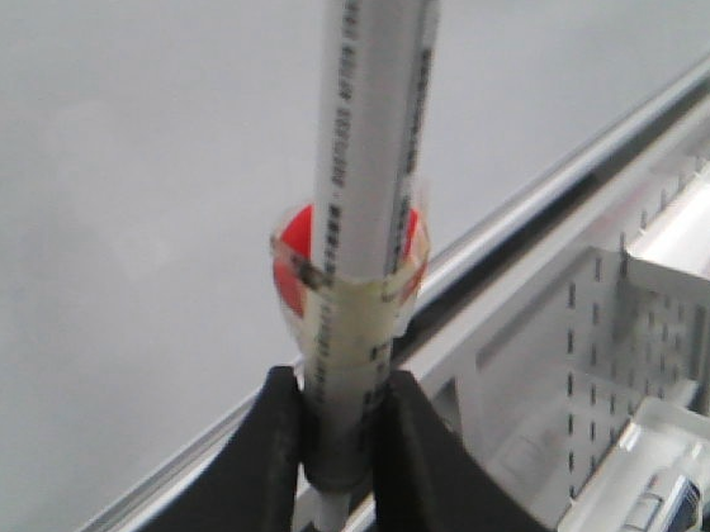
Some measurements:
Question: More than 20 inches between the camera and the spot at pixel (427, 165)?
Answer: No.

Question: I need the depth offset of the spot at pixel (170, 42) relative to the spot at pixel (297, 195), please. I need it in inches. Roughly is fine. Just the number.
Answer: -2

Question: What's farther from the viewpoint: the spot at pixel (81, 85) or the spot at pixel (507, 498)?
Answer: spot at pixel (81, 85)

